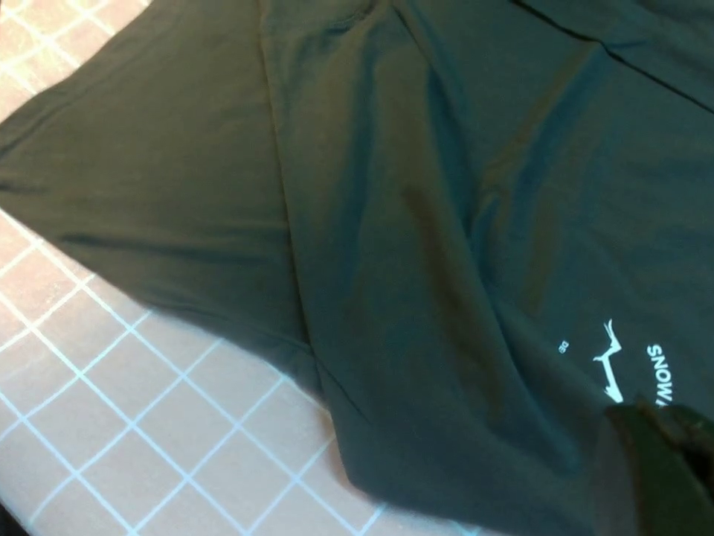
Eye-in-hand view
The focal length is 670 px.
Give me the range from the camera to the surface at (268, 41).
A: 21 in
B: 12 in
A: 21 in
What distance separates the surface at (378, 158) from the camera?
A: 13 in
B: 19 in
B: 19 in
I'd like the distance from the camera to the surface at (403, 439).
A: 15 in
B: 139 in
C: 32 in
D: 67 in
A: 15 in
